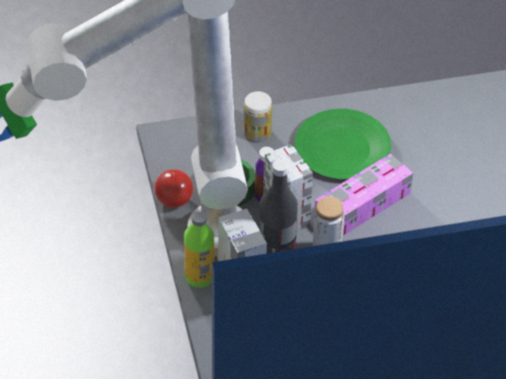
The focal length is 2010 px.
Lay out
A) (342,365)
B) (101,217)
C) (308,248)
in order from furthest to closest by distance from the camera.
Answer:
(101,217), (342,365), (308,248)

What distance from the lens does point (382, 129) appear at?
4.41 meters

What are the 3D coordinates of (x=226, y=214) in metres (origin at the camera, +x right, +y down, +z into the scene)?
(-0.054, 0.051, 4.130)

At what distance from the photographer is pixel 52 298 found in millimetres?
5294

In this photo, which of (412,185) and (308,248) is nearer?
(308,248)

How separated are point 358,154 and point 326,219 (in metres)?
0.34

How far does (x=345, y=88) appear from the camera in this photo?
5832 millimetres

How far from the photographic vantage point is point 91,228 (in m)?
5.46

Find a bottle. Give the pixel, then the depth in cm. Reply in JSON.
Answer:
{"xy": [198, 251], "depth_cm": 404.8}

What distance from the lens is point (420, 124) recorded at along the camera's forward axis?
14.607 feet

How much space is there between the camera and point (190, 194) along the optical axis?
424.9 centimetres

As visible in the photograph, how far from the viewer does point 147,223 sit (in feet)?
17.96

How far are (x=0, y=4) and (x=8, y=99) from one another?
90.77 inches

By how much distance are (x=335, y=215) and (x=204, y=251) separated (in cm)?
27.7

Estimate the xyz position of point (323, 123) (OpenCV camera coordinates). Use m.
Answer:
(0.156, -0.146, 4.434)

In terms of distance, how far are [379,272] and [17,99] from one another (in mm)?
770

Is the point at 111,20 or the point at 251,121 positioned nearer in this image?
the point at 111,20

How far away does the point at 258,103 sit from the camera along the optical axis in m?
4.34
